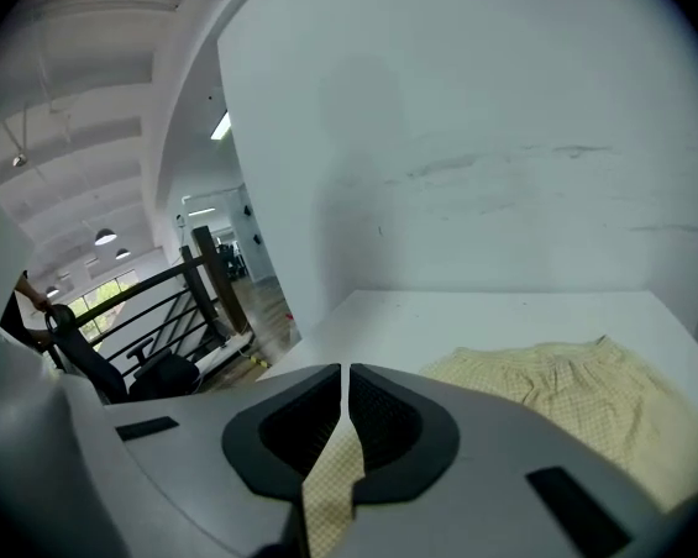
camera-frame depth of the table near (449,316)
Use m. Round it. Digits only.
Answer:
0.4
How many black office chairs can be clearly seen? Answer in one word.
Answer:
One
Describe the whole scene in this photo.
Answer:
A grey gripper with black jaws is in front of a white surface set against a scuffed white wall, with a pale yellow checked garment lying on the right. On the left, the view opens onto an indoor space with a dark railing, a black office chair, hanging lamps and a window.
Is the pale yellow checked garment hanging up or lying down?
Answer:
It is lying down on the white surface.
